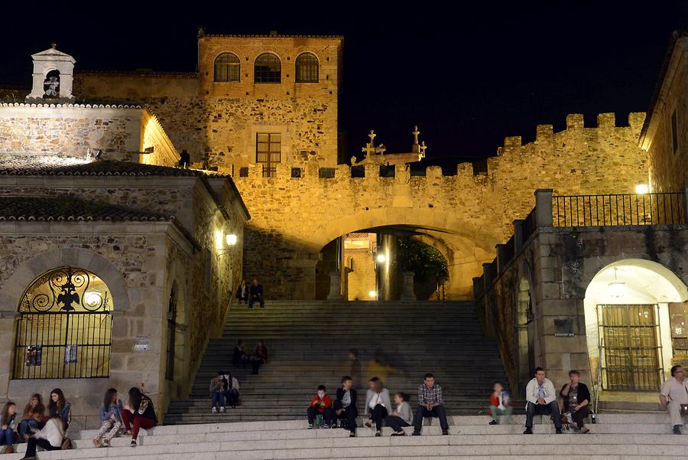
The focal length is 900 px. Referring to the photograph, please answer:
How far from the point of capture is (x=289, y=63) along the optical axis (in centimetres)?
3403

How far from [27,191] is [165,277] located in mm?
4857

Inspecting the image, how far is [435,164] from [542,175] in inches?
664

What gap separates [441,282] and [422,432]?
2355cm

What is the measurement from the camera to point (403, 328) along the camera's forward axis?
23125 millimetres

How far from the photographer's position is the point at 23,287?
668 inches

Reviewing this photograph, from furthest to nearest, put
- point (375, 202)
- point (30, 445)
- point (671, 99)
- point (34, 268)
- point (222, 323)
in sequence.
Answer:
point (375, 202), point (222, 323), point (671, 99), point (34, 268), point (30, 445)

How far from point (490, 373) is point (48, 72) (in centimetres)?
1560

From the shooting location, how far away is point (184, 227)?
1945 centimetres

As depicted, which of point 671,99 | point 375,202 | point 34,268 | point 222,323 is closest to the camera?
point 34,268

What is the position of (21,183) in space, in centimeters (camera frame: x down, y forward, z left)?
(-105, 2012, 725)

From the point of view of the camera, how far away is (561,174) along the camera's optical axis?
31062 mm

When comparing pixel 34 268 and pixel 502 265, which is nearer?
pixel 34 268

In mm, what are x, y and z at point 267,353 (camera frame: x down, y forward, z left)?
(2915, 21109, 1791)

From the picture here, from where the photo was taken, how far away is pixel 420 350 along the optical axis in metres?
21.4

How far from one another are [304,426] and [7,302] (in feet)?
21.1

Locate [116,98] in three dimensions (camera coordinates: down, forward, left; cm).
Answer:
(-493, 3359, 852)

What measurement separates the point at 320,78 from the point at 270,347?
15089 mm

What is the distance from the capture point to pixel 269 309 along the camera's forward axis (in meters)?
25.0

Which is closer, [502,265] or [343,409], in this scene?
[343,409]

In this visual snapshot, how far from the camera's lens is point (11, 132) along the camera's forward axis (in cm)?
2469

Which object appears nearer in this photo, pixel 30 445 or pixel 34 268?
pixel 30 445

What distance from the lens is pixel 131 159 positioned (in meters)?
25.2
